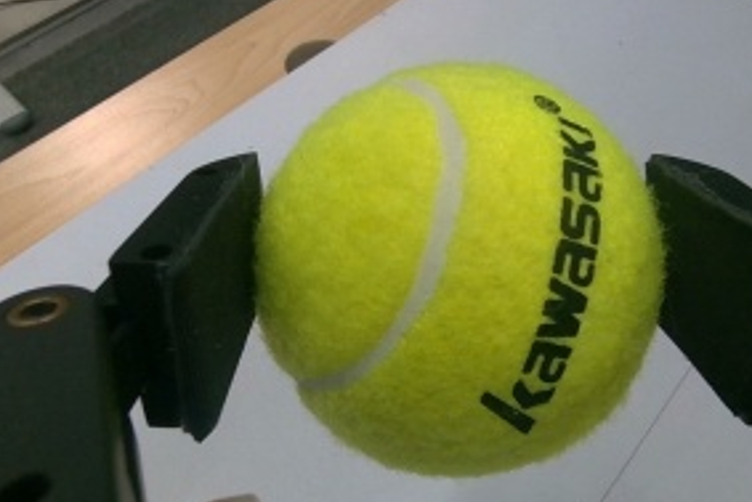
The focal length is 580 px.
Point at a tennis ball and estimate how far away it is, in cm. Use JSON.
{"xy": [463, 256], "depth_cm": 8.1}
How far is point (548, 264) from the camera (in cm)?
8.3
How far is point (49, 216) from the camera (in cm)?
35.5
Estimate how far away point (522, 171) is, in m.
0.084
